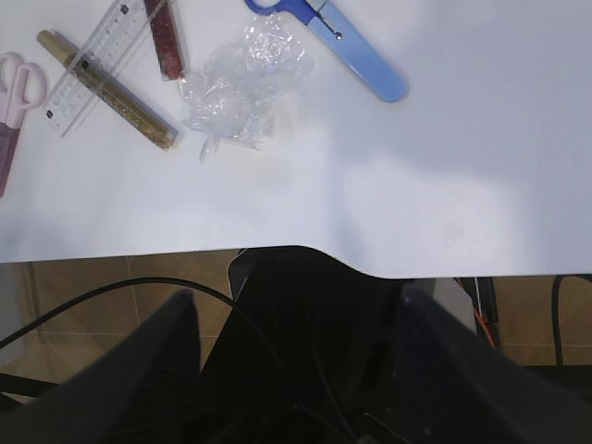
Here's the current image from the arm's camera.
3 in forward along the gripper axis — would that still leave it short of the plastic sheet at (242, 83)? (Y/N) Y
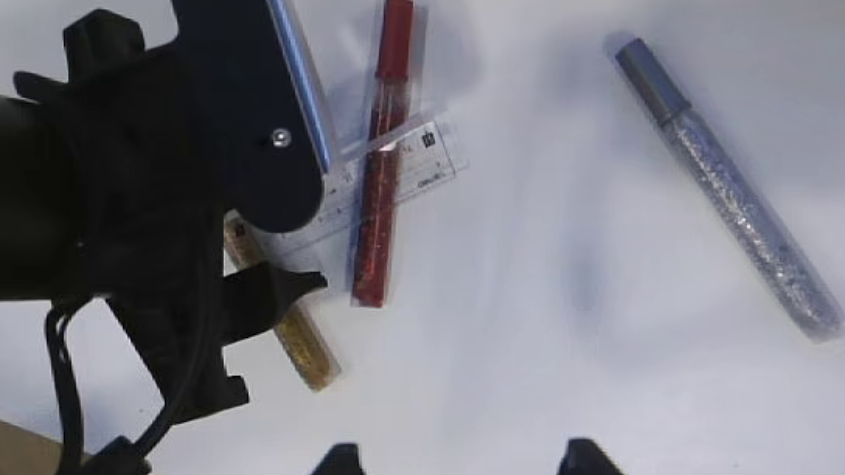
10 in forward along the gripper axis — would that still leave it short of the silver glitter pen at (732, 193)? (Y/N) N
